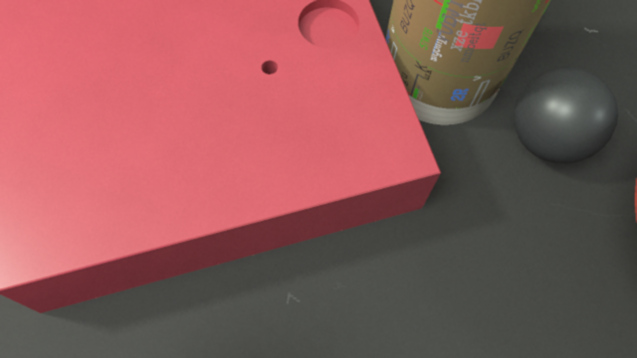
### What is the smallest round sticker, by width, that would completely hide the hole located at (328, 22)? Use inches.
1.1

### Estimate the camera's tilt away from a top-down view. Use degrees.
24

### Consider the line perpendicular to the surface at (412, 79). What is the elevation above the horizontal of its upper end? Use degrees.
0

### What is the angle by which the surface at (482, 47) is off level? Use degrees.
90

